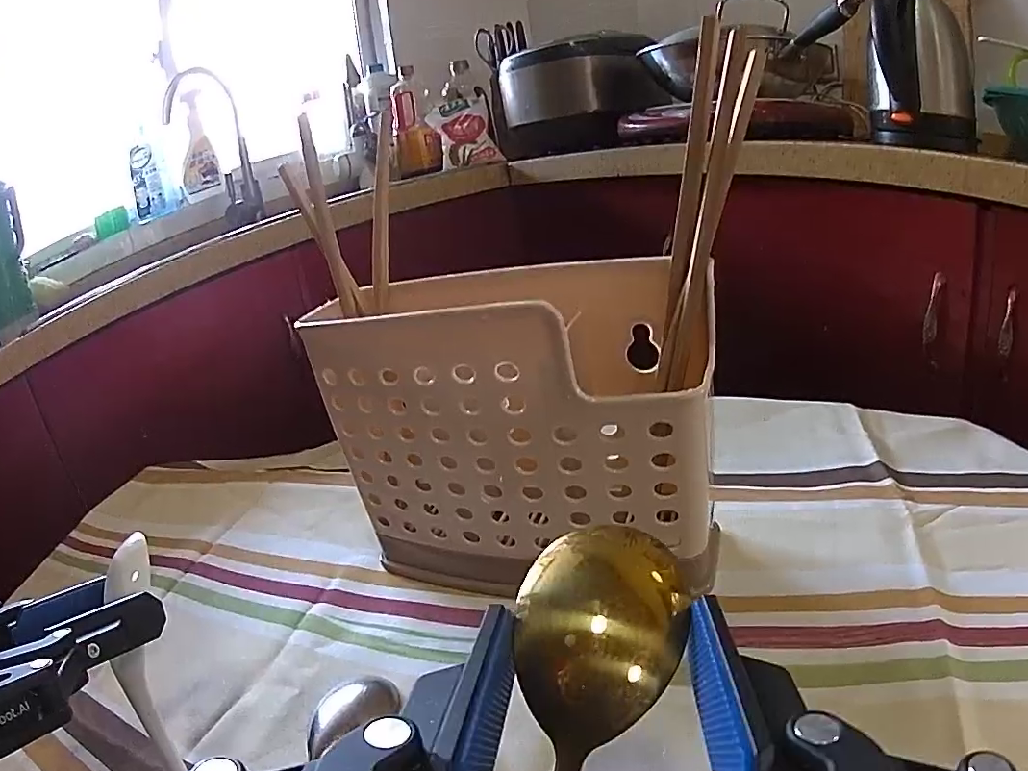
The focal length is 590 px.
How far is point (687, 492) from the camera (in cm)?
24.6
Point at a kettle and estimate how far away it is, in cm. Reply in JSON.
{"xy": [917, 48], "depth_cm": 48.9}
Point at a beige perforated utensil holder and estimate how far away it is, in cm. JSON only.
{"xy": [496, 412], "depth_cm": 23.6}
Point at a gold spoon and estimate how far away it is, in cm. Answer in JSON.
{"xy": [603, 604], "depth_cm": 11.4}
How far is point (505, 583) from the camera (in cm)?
29.1
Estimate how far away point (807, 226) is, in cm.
57.5
